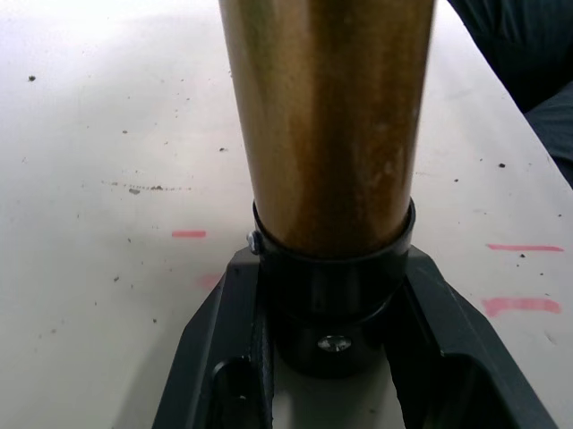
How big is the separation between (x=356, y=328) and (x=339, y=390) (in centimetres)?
2.3

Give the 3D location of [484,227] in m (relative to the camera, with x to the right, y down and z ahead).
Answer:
(0.065, 0.004, 0.113)

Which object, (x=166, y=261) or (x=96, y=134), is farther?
(x=96, y=134)

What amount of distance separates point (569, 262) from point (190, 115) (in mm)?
148

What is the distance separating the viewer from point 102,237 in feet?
0.367

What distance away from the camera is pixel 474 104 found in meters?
0.163

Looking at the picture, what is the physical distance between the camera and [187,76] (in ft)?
0.568

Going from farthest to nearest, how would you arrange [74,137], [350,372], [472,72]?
[472,72]
[74,137]
[350,372]

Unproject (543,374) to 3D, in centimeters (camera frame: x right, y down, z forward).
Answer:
(6.1, 3.8, 8.2)

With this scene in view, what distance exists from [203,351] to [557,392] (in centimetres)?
8.2

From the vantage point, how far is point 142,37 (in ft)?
0.658

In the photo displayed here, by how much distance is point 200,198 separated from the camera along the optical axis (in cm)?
12.3

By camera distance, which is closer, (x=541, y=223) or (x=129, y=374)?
(x=129, y=374)

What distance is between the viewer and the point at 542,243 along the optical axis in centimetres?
10.9

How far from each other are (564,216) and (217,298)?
11.8 centimetres

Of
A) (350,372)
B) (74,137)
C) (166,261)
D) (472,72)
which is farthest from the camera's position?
(472,72)

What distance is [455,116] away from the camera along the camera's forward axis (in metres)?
0.156

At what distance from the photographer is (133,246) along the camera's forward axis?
0.110m

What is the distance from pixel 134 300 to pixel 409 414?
0.074 m

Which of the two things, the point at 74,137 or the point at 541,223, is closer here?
the point at 541,223

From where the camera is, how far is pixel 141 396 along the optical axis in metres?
0.081

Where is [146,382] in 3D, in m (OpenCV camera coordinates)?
(-0.033, 0.040, 0.082)

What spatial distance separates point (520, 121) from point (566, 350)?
0.107 metres
